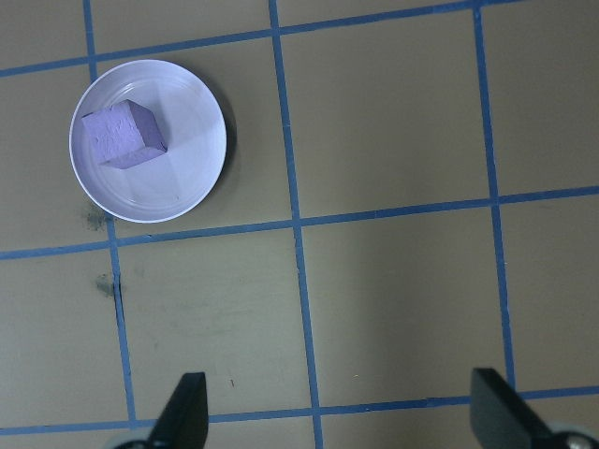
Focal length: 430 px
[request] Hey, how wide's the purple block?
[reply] 8.1 cm
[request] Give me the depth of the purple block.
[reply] 49.0 cm
